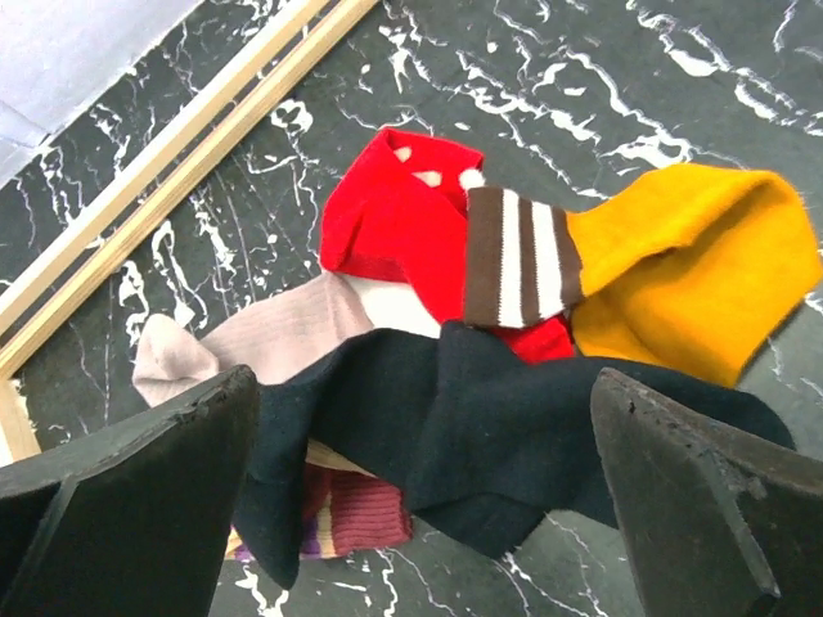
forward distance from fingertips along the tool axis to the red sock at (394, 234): 126 millimeters
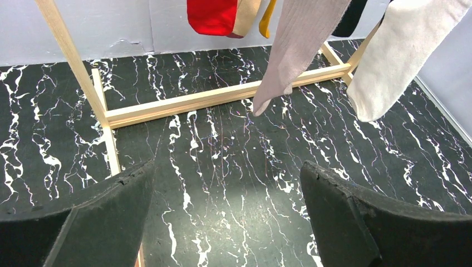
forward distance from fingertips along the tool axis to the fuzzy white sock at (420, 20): 170 millimeters
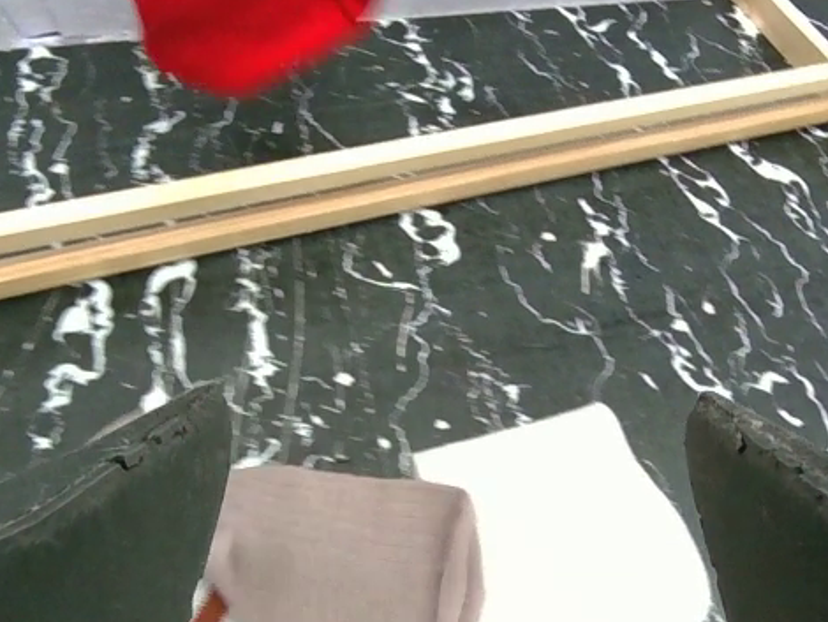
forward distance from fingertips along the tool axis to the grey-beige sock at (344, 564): 30 millimeters
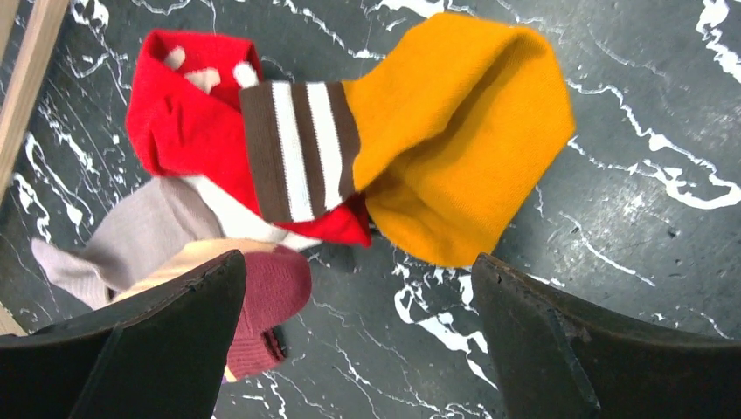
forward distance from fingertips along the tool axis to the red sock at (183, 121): 80 millimeters
